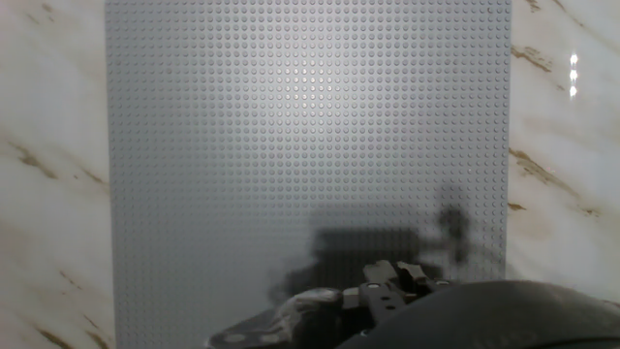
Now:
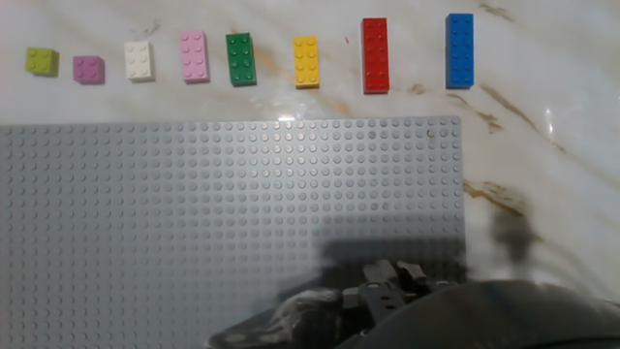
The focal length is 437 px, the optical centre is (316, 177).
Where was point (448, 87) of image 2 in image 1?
out of view
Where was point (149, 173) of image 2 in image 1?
[290, 35]
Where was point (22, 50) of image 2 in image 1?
out of view
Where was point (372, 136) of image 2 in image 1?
[447, 11]
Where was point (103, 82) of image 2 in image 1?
out of view
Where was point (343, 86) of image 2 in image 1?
out of view
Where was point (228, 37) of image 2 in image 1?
out of view
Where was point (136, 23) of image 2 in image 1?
out of view
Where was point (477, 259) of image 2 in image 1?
[516, 101]
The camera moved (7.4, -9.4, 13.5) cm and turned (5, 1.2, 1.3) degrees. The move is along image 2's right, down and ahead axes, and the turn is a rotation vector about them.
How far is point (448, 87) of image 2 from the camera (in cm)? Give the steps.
In image 1: out of view, so can't triangulate
Depth ≈ 29.4 cm
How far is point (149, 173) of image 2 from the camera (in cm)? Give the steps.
In image 1: (290, 35)
Lens distortion: small
With the camera's turn undone = (290, 35) rotated by (-5, -1.2, -1.3) degrees = (279, 77)
Disparity in x = 279 − 149 = 130 px
Pixels from centre = 279 − 316 = -37 px
Depth = (focal length × move right − pixels from centre × move ahead) / disparity = (437 × 7.4 − (-37) × 13.5) / 130 = (3233.8 − (-499.5)) / 130 = 3733.3 / 130 = 28.7 cm
